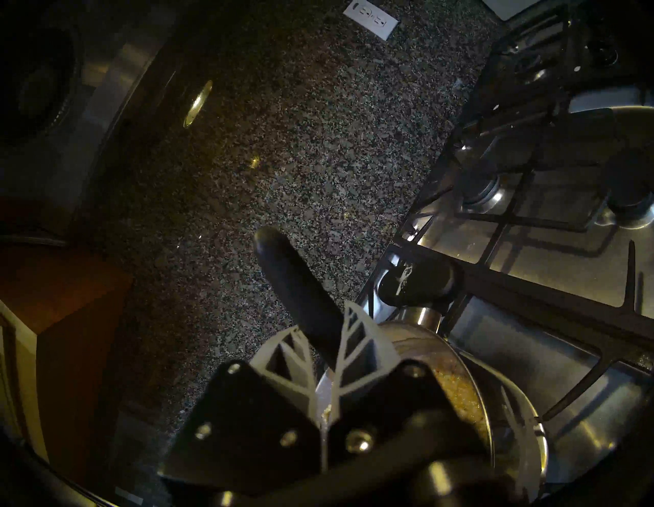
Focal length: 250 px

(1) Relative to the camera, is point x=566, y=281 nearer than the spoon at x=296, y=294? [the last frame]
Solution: no
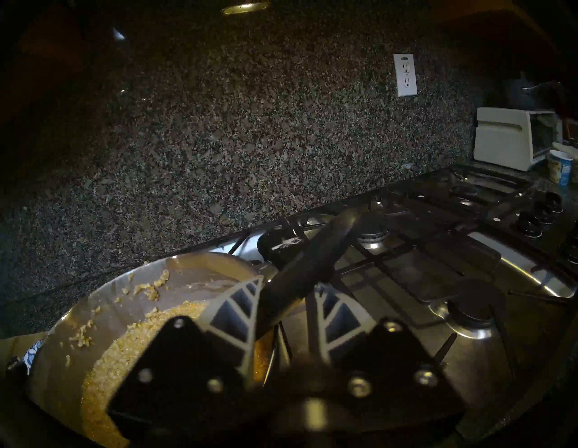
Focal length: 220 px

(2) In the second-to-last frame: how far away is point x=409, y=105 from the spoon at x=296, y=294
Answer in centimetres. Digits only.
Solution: 57
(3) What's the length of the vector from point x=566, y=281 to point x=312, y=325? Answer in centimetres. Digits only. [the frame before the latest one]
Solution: 26
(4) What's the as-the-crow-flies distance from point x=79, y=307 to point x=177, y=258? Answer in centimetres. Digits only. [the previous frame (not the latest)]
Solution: 21
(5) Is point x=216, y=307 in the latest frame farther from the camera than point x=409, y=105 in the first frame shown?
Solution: no
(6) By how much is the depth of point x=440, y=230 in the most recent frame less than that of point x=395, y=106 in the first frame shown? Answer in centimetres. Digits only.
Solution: 17
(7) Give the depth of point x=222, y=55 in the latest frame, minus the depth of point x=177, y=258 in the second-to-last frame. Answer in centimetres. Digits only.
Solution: -9
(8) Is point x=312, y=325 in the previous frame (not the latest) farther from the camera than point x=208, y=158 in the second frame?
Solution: no
